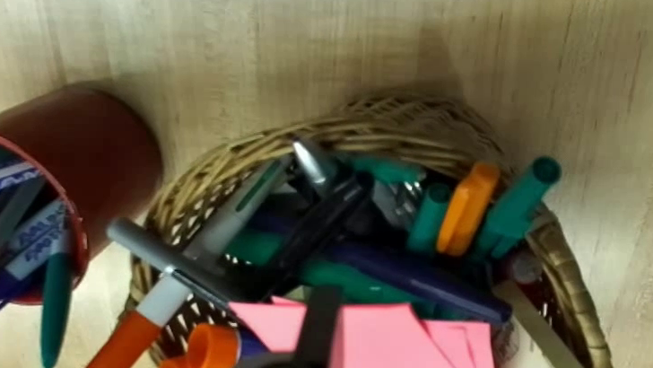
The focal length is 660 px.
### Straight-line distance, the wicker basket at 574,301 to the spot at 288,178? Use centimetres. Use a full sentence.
The wicker basket at 574,301 and the spot at 288,178 sit about 13.1 centimeters from each other.

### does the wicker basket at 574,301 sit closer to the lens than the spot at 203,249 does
Yes.

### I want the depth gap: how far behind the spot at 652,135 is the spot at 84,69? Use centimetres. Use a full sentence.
The distance from the camera to the spot at 84,69 minus the distance to the spot at 652,135 comes out to 6.6 centimeters.

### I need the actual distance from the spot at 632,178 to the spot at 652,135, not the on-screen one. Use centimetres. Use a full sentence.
The spot at 652,135 lies at a distance from the spot at 632,178 of about 2.3 centimeters.

